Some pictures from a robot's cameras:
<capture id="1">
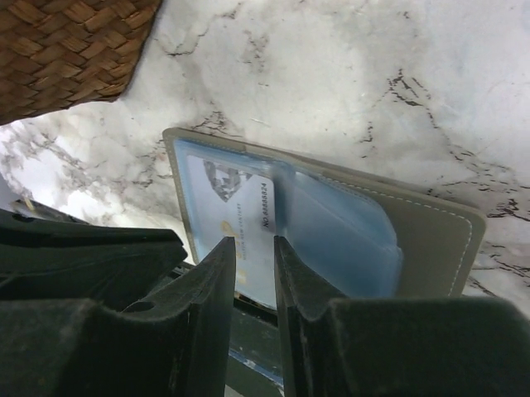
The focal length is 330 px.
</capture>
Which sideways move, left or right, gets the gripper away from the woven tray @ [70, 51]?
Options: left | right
right
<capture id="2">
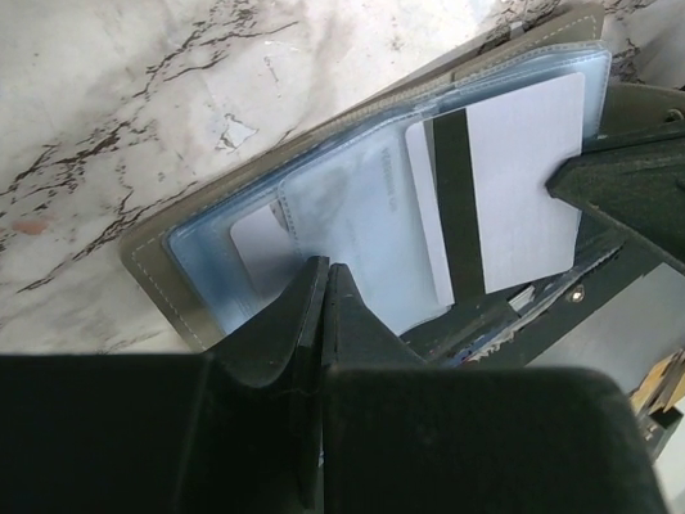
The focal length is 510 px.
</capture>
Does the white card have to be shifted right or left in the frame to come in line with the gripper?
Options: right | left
left
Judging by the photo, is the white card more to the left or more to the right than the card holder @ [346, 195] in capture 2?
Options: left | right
right
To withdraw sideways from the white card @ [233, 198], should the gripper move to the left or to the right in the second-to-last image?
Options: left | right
right
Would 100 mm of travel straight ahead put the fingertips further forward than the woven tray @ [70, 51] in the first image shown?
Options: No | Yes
Yes
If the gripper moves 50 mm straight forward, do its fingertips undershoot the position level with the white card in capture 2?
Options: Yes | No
No
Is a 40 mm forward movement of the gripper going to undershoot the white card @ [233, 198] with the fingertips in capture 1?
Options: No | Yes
No
